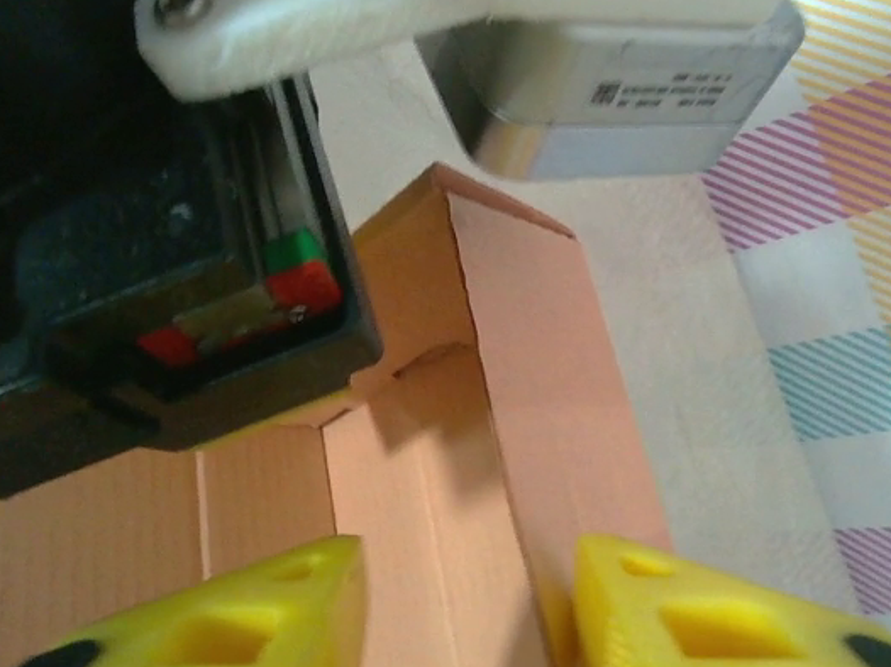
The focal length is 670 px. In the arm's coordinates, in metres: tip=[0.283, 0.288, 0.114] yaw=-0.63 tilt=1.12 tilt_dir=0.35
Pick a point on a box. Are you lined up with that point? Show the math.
Box: at (536, 476)
Going straight down, the gripper lands at: (160, 578)
Gap right in the image ~ 0.014 m
Gap up in the image ~ 0.014 m
Image right, in the arm's axes = (cos(yaw), sin(yaw)) = (cos(-0.63), sin(-0.63)) = (0.808, -0.589)
Image up, in the arm's axes = (-sin(yaw), cos(yaw)) = (0.589, 0.808)
Move = gap right * image right + gap up * image up = 0.014 * (0.808, -0.589) + 0.014 * (0.589, 0.808) = (0.020, 0.003) m
Goal = tip + move = (0.283, 0.288) + (0.020, 0.003) = (0.303, 0.291) m
Length of the move = sqrt(0.020**2 + 0.003**2) = 0.02022 m
Lined up (within 0.02 m)? 0.02022 >= 0.02, so no
